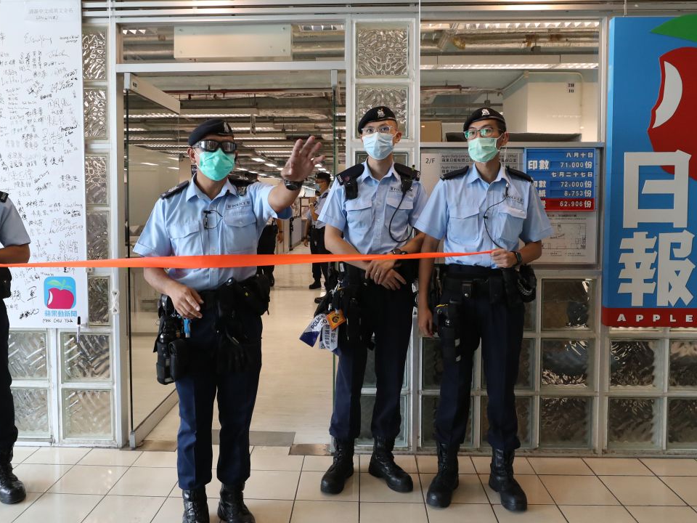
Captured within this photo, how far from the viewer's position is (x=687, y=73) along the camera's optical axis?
3.04 meters

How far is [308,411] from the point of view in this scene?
157 inches

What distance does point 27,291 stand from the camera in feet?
10.4

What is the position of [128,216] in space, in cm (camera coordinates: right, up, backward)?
(-129, 27, -327)

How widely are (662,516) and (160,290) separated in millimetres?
2359

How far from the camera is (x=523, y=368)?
3208 mm

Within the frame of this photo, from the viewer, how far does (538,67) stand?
6022mm

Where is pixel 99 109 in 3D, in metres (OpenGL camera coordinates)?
(-1.40, 0.86, -3.15)

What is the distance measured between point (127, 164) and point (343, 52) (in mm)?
1677

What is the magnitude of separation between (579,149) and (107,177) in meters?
2.60

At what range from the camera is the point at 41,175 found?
3.11 meters

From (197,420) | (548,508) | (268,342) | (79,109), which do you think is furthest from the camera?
(268,342)

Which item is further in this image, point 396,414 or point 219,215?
point 396,414

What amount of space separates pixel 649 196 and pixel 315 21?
2.03m

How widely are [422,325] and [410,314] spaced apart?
0.08 meters

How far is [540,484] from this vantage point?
284cm

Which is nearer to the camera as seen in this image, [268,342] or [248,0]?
[248,0]

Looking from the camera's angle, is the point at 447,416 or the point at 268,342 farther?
the point at 268,342

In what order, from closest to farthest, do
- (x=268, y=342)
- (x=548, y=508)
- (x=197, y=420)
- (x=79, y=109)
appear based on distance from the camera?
(x=197, y=420)
(x=548, y=508)
(x=79, y=109)
(x=268, y=342)

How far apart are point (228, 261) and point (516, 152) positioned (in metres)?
1.77

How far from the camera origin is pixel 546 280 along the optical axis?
125 inches

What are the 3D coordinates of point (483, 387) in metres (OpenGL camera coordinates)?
(0.75, -0.70, -3.21)

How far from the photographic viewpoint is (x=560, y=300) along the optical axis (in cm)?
320
